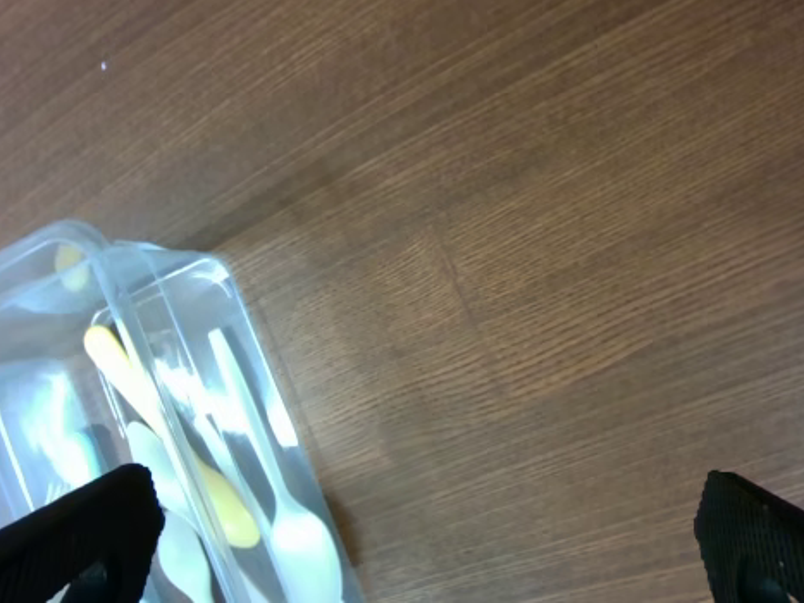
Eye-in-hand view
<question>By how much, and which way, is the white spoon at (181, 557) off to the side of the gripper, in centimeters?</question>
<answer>left by 14.5 centimeters</answer>
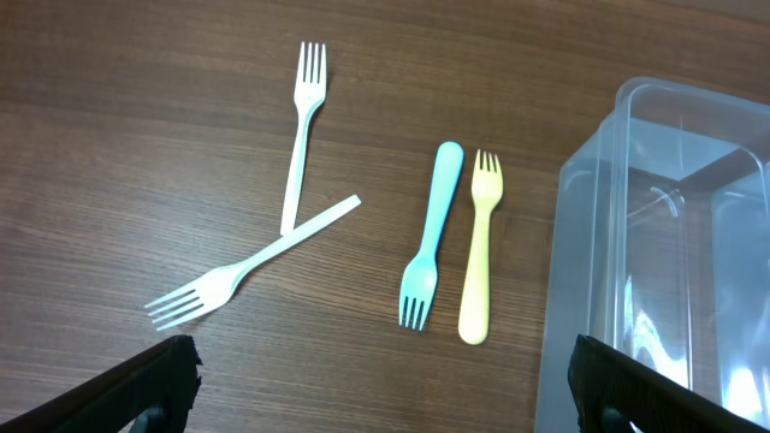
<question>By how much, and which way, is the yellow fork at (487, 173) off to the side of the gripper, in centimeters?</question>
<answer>right by 8.5 centimeters</answer>
